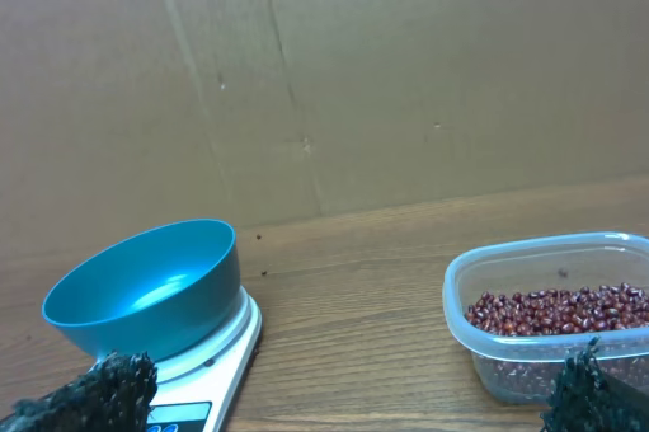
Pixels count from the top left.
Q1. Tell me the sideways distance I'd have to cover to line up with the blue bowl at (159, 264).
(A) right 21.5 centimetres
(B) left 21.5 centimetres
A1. B

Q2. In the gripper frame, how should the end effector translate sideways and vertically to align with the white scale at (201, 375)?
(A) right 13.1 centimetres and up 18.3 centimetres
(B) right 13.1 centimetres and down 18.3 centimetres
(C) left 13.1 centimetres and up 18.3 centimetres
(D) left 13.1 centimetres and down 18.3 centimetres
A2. D

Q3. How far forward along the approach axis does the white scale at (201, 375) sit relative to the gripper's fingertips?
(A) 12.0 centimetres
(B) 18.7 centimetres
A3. B

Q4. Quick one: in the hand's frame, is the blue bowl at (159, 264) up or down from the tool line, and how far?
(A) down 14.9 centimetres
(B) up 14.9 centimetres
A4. A

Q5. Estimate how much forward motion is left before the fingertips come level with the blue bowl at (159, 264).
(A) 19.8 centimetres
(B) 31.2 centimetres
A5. B

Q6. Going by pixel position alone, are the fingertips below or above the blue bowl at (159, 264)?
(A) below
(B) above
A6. A

